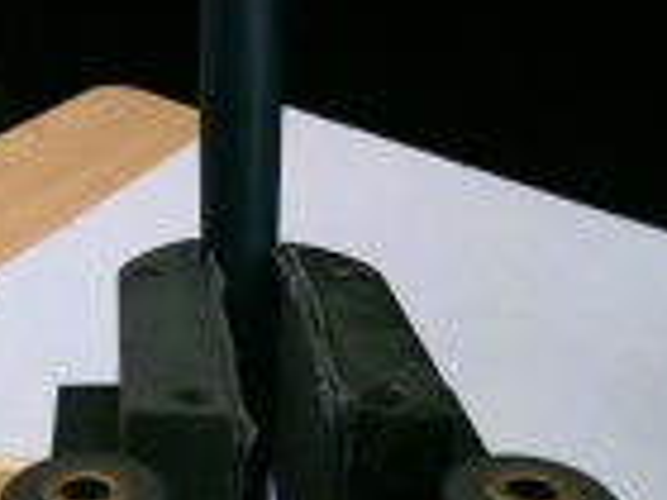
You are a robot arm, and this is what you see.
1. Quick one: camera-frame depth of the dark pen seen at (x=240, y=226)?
The dark pen seen at (x=240, y=226) lies at roughly 10.1cm from the camera.
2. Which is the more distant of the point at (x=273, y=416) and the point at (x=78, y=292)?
Depth comparison of the point at (x=273, y=416) and the point at (x=78, y=292): the farther is the point at (x=78, y=292).
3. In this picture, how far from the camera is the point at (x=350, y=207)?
The range from the camera to the point at (x=350, y=207) is 51.8cm.
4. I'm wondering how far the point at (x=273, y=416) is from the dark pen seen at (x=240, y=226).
The direct distance between the dark pen seen at (x=240, y=226) and the point at (x=273, y=416) works out to 1.9cm.
